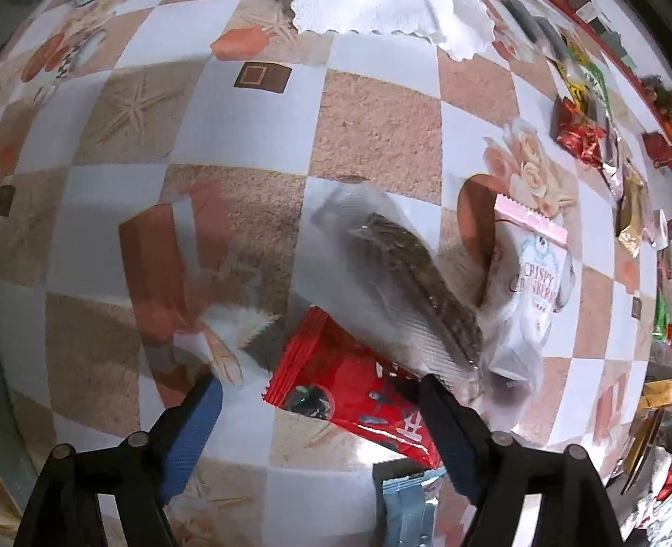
Query: Estimate the distance between the camera and the point at x=259, y=316. Report lengths in cm. Digits only.
Result: 13.1
Query: At what distance from the camera does the point at x=318, y=438 appear? Report lengths in cm. Digits only.
Result: 13.2
Query: What distance separates the point at x=488, y=194 from the point at x=123, y=302? Report lengths in cm. Digits only.
Result: 20.8
Query: What distance separates the point at x=123, y=302 from the camera? Report lengths in cm. Digits only.
Result: 11.9
